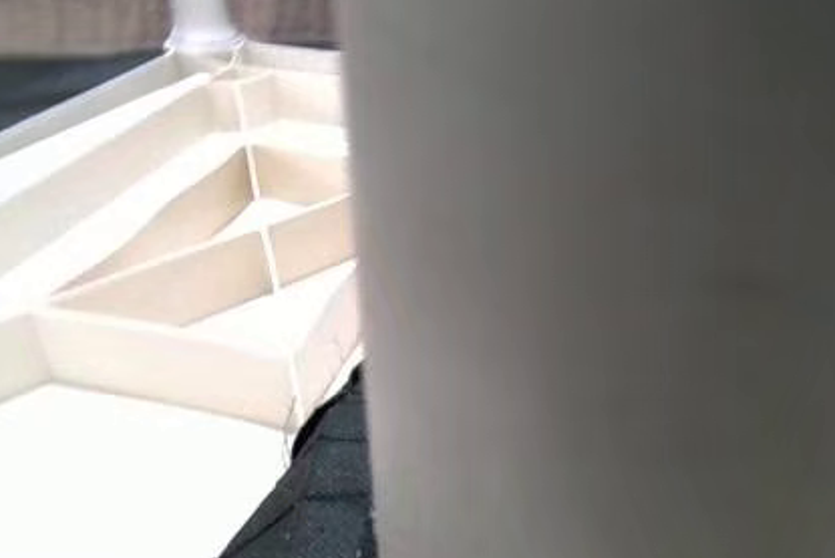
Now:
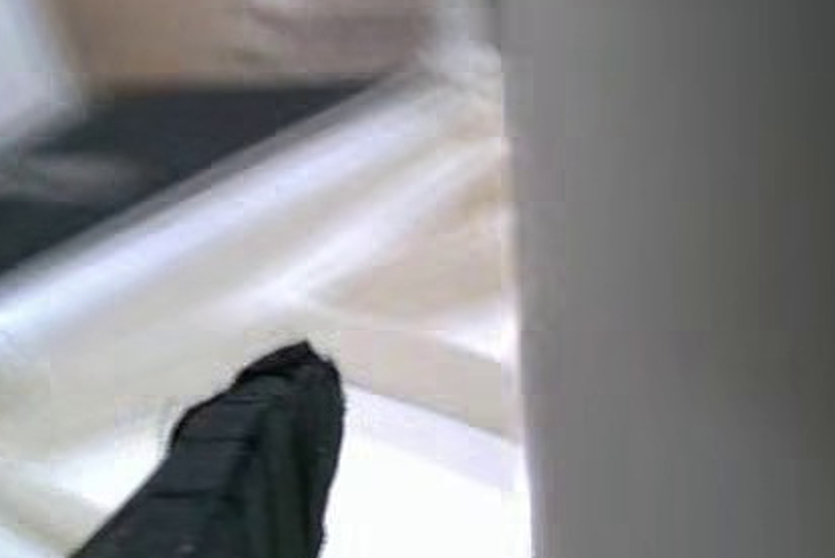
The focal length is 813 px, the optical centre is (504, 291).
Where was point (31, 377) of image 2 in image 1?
out of view
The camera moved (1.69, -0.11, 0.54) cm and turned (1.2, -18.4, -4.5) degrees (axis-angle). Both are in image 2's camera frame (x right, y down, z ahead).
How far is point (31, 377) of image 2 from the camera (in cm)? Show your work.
In image 1: out of view, so can't triangulate
Estimated depth ≈ 29.6 cm
